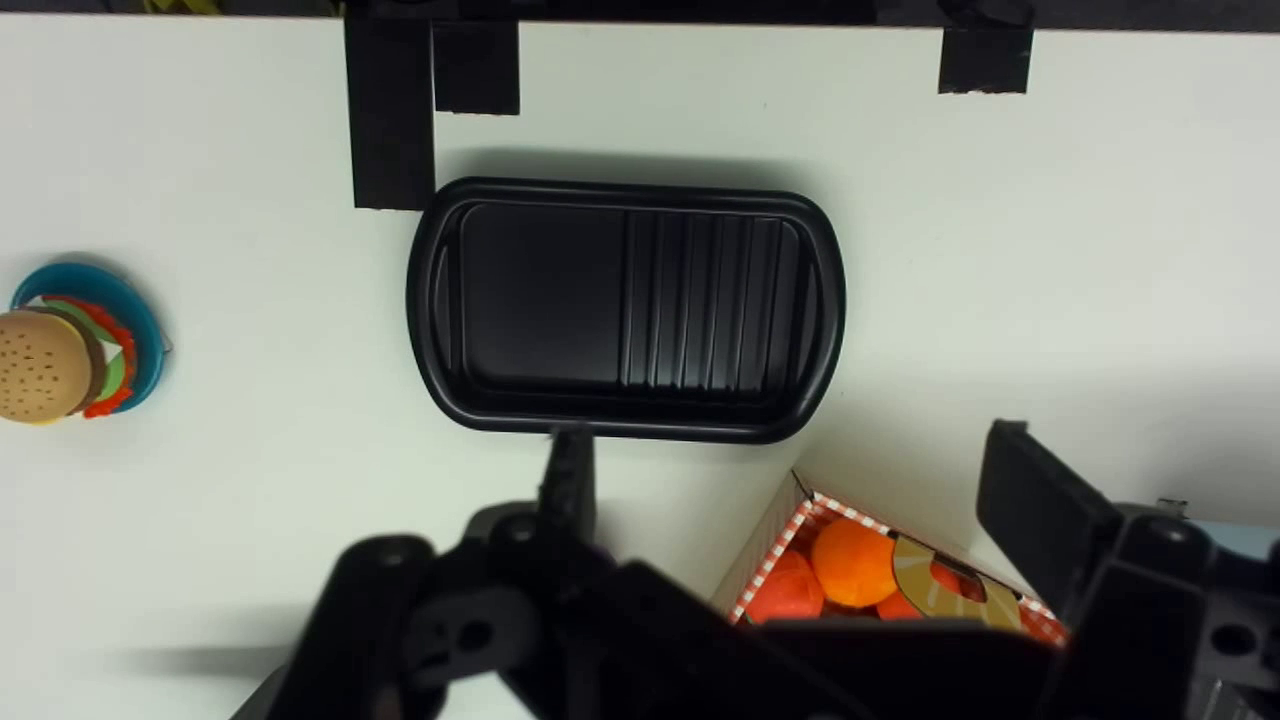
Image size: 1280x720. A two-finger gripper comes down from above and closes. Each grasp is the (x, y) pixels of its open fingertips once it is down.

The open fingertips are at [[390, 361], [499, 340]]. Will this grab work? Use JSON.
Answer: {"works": true}

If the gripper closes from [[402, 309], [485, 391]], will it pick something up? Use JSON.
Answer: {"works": false, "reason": "finger_hits_object"}

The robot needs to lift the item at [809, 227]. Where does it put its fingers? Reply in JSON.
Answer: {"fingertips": [[620, 442], [622, 383]]}

